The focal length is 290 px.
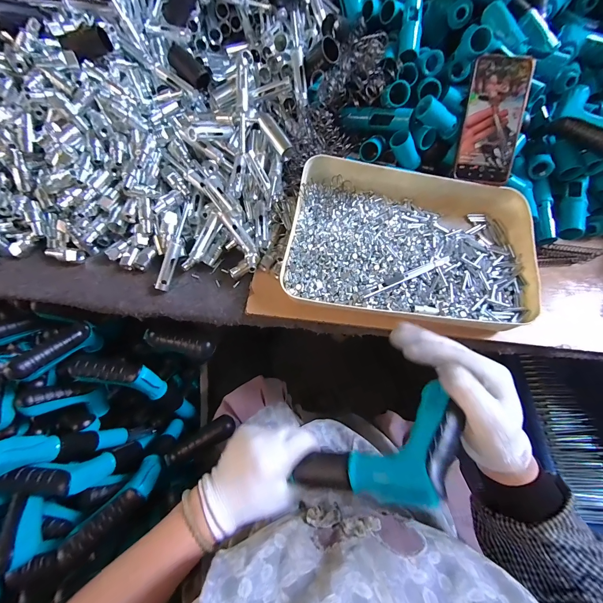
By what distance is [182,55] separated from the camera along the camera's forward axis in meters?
0.459

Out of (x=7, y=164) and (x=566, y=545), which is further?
(x=7, y=164)

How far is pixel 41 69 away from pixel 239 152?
0.992ft

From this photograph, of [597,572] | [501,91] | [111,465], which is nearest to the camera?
[597,572]

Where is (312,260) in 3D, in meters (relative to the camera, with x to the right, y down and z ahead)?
(0.014, -0.054, 0.380)

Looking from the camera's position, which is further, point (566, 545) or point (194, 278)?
point (194, 278)

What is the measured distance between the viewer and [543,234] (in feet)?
1.444

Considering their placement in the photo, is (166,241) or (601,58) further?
(601,58)

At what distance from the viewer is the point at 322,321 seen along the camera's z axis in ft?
1.305

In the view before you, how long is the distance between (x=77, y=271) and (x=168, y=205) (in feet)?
0.567

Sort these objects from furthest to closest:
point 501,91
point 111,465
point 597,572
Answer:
point 111,465
point 501,91
point 597,572

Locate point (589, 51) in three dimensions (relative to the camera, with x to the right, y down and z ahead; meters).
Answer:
(0.495, -0.428, 0.492)

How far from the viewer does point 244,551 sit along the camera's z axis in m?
0.244

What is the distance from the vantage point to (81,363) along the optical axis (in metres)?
0.436

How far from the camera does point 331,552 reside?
0.761ft

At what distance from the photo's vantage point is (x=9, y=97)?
41.2 centimetres

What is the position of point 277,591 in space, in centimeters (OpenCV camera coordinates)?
(-1.8, 21.0, 20.8)

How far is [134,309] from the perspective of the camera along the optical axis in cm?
40.8

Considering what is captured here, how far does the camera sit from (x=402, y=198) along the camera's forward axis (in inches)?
18.23

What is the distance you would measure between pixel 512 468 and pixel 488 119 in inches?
17.25

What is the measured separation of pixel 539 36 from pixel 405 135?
10.32 inches

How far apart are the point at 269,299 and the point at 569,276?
1.468 feet

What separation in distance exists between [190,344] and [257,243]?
19.1cm
